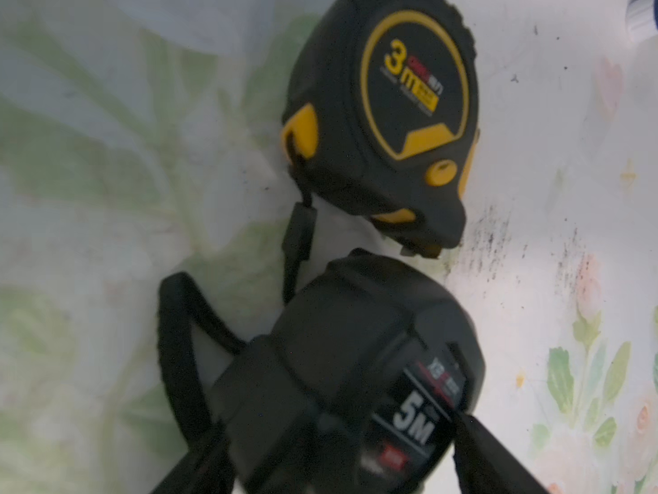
- In the wrist image, what vertical offset does the tape measure at (x=382, y=110) have from the end effector's pointing axis in cm? Roughly is fine. Reply in plain English.
- To line the gripper up with the tape measure at (x=382, y=110) in its own frame, it must move 8 cm up.
- How far from the camera would you say the tape measure at (x=382, y=110) is in cm? Roughly is fine. Reply in plain English.
- From where the picture was taken, the tape measure at (x=382, y=110) is about 8 cm away.
- I need to line up with the tape measure at (x=382, y=110). How far sideways in cm? Roughly is fine. Reply in plain English.
- Lining my fingers up with the tape measure at (x=382, y=110) takes a sideways move of 1 cm right.
